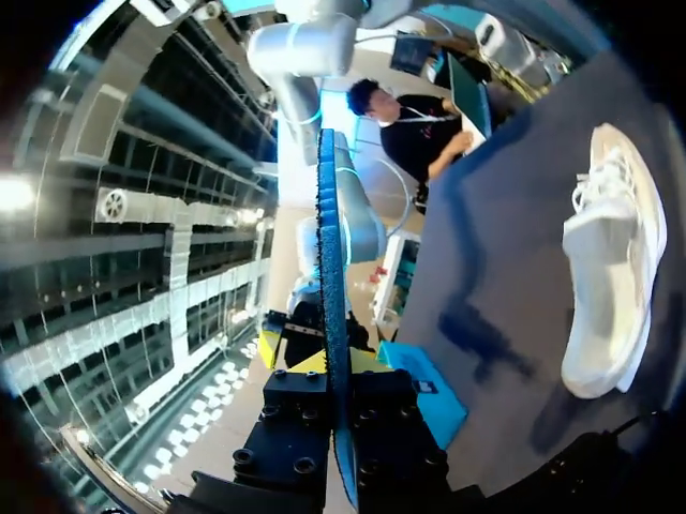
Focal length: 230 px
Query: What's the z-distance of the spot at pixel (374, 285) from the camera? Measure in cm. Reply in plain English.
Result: The spot at pixel (374, 285) is at a depth of 213.5 centimetres.
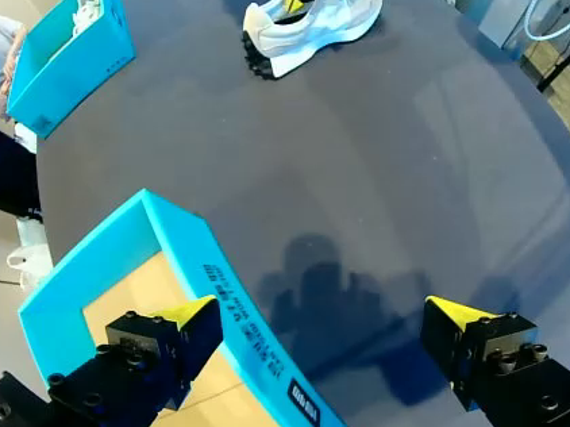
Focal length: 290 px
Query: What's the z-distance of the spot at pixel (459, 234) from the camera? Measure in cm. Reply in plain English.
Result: The spot at pixel (459, 234) is at a depth of 33.4 centimetres.
